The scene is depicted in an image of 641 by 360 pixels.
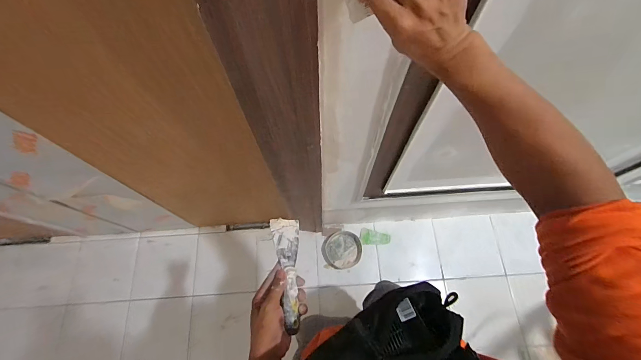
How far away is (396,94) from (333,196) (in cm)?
60.3

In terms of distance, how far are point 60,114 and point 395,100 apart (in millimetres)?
758

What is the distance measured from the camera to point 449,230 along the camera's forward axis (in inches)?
60.47

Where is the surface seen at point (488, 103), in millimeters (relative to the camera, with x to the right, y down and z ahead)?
(189, -86, 340)

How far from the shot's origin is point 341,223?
1.598m

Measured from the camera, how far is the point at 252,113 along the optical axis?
0.594m

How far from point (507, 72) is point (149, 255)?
5.814 ft

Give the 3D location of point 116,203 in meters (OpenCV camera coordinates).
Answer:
(-0.868, 0.100, 1.285)

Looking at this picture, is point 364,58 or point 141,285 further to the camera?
point 141,285

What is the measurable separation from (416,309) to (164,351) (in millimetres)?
1509

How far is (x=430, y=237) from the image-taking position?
5.136ft

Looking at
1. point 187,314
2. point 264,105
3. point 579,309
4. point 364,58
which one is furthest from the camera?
point 187,314

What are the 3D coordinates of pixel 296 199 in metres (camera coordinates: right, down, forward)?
(-0.088, 0.070, 1.110)

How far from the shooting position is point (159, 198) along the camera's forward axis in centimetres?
123.0

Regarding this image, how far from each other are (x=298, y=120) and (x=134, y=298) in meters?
1.492

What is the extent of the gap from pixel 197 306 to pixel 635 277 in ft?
5.318

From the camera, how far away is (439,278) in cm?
150.3

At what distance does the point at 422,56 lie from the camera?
34.3 cm

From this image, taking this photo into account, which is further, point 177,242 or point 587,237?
point 177,242

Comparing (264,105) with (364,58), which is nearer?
(364,58)

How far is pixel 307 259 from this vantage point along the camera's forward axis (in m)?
1.501

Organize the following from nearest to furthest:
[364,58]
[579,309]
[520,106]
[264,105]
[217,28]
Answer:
1. [579,309]
2. [520,106]
3. [217,28]
4. [364,58]
5. [264,105]

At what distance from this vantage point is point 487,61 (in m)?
0.331
